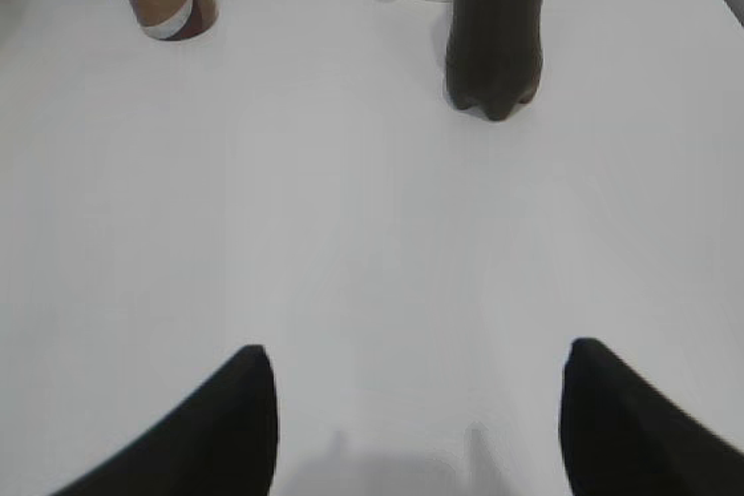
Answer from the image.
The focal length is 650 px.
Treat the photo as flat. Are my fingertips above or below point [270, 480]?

Above

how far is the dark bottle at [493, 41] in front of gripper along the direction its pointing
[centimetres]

Roughly 27.6 centimetres

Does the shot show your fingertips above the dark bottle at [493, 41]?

No

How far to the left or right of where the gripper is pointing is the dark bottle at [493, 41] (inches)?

Right by 1.8 inches

